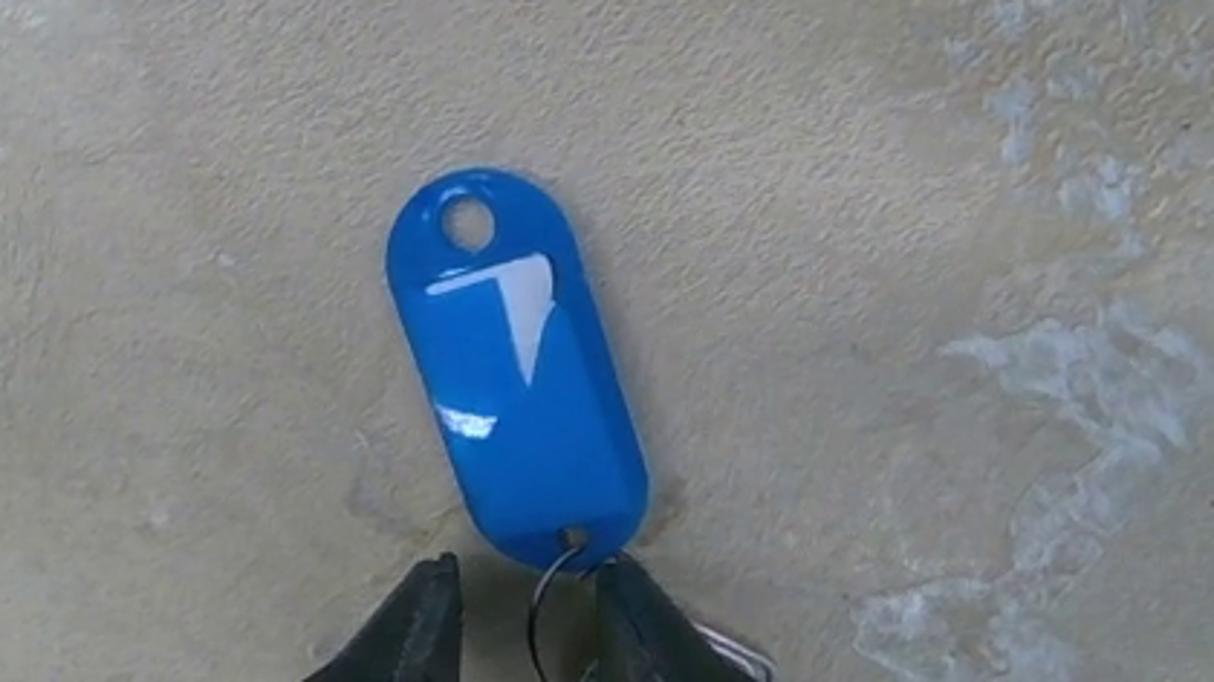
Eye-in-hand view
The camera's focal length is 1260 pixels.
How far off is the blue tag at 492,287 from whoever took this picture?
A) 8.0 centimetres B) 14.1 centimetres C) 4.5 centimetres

B)

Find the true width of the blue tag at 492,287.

2.1 centimetres

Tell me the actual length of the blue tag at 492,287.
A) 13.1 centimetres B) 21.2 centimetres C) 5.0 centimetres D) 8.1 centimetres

C)

